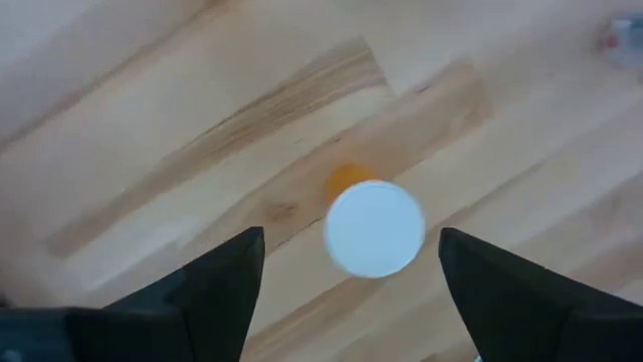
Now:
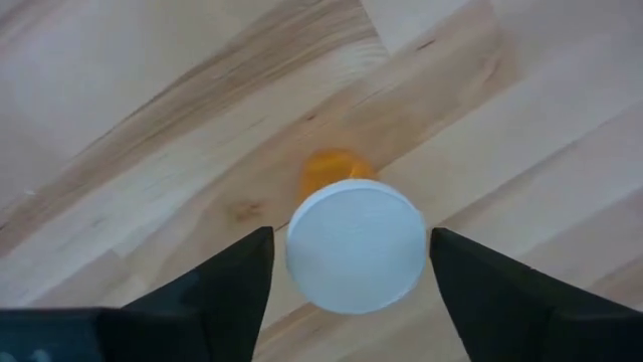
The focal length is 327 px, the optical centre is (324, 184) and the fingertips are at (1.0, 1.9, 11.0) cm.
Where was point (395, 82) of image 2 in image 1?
[400, 116]
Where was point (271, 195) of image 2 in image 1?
[303, 199]
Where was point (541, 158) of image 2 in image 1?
[515, 174]
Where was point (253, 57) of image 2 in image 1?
[295, 95]
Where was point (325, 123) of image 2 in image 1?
[348, 144]
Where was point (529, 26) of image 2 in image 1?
[500, 78]
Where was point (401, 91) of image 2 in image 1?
[405, 122]
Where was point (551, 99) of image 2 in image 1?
[519, 130]
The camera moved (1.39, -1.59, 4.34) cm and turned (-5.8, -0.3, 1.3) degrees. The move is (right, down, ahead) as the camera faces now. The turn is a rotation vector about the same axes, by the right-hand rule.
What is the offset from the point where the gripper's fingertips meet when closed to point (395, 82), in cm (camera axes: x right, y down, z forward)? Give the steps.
In image 1: (400, 116)
Lens distortion: small
Without the rotation = (400, 116) rotated by (5.8, 0.3, -1.3) degrees = (402, 79)
Disparity in x = 402 - 395 = 7 px, too small to triangulate
Depth ≈ 14.4 cm
Right of the camera = (x - centre x) * depth / focal length = (395 - 324) * 14.4 / 327 = 3.1 cm
Down from the camera = (y - centre y) * depth / focal length = (82 - 184) * 14.4 / 327 = -4.5 cm
Offset = (right, down, depth) - fingertips = (3.1, -4.5, 14.4) - (1.0, 1.9, 11.0) = (2.1, -6.4, 3.4) cm
Between the fingers? no
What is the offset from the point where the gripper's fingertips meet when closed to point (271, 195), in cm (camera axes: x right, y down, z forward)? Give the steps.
In image 1: (303, 199)
Lens distortion: small
Without the rotation = (303, 199) rotated by (5.8, 0.3, -1.3) degrees = (305, 166)
Disparity in x = 305 - 271 = 34 px
Pixels from centre = 305 - 324 = -19 px
Depth = (focal length * move right - pixels from centre * move ahead) / disparity = (327 * 1.39 - (-19) * 4.34) / 34 = (454.53 - (-82.46)) / 34 = 536.99 / 34 = 15.8 cm
Right of the camera = (x - centre x) * depth / focal length = (271 - 324) * 15.8 / 327 = -2.6 cm
Down from the camera = (y - centre y) * depth / focal length = (195 - 184) * 15.8 / 327 = 0.5 cm
Offset = (right, down, depth) - fingertips = (-2.6, 0.5, 15.8) - (1.0, 1.9, 11.0) = (-3.6, -1.4, 4.8) cm
Between the fingers? no
